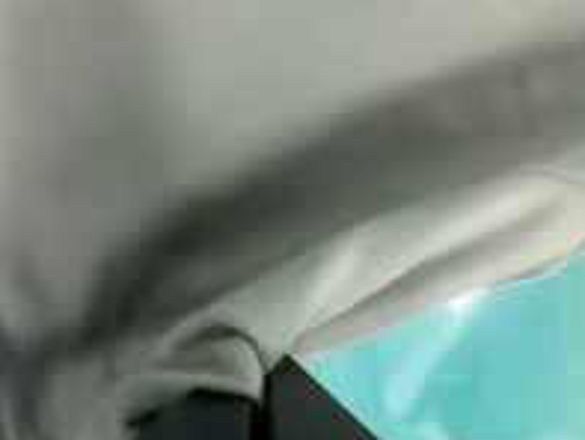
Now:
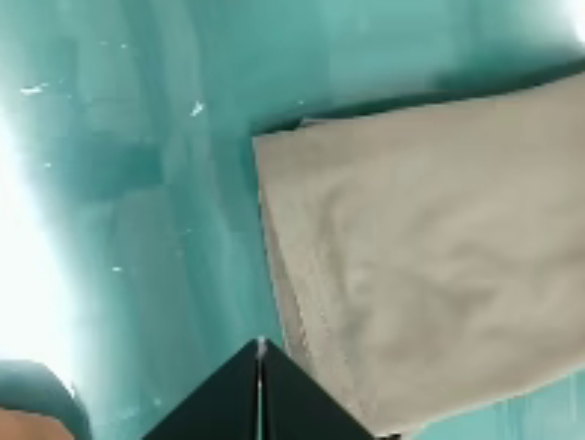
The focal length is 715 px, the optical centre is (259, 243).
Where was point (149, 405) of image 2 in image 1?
out of view
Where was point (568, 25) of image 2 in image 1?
out of view
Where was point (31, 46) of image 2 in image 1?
out of view
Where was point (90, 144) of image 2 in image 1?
out of view
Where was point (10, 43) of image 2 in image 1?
out of view
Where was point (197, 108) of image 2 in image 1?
out of view
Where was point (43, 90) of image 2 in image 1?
out of view
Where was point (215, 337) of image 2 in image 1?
out of view
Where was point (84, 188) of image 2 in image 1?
out of view
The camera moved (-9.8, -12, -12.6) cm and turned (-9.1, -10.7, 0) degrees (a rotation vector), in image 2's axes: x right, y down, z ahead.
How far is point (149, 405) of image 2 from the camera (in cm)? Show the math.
In image 1: out of view, so can't triangulate
Depth ~ 38.1 cm
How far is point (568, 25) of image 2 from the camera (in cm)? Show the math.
In image 1: out of view, so can't triangulate
Depth ~ 38.0 cm
